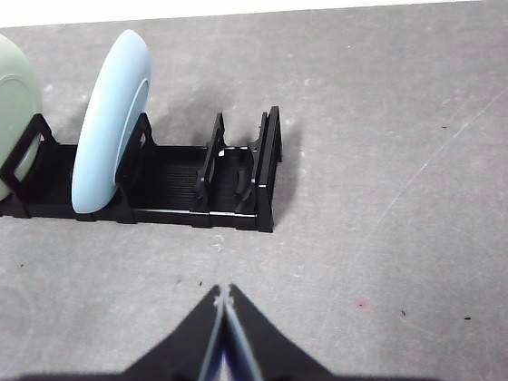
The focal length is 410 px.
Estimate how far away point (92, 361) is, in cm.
39.9
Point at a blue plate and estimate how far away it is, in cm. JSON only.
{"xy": [120, 94], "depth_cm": 35.8}
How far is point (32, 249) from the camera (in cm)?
49.1
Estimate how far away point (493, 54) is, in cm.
56.0
